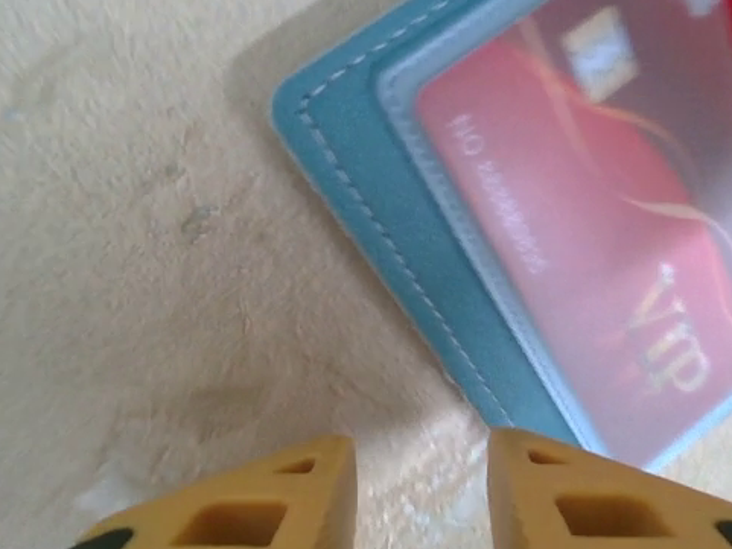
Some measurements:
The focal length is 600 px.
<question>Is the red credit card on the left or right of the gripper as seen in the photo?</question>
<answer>right</answer>
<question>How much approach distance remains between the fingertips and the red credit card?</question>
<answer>1.5 cm</answer>
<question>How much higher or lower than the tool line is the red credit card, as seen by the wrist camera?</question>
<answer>4.7 cm up</answer>
